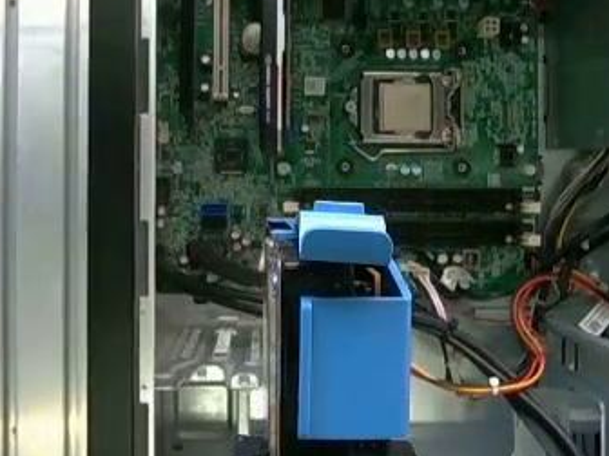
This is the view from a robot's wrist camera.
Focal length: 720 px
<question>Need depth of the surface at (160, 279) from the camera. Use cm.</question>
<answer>43.5 cm</answer>
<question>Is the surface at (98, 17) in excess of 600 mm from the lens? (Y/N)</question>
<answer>N</answer>
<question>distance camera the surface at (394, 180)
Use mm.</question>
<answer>453 mm</answer>
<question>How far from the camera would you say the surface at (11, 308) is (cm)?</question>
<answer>45.9 cm</answer>
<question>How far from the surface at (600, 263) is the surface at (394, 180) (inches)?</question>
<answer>5.9 in</answer>
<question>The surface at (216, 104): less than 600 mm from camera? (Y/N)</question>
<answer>Y</answer>
